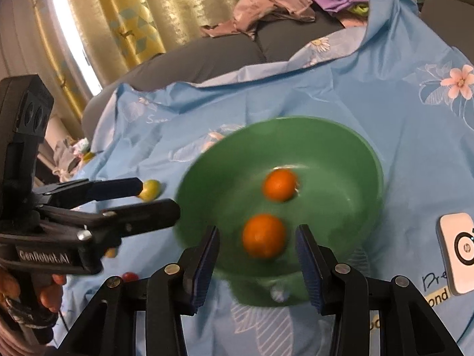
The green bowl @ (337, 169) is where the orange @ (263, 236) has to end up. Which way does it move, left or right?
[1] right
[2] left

[1] right

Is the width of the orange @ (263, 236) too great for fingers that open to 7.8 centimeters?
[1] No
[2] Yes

[1] No

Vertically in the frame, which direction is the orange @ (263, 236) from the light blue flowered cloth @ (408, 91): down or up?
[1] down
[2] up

[1] down

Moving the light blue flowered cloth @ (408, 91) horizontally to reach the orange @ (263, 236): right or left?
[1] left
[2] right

[1] left

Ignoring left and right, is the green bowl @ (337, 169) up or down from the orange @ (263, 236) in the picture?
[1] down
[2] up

[2] up

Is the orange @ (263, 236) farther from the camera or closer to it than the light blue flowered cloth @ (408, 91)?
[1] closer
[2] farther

[1] closer

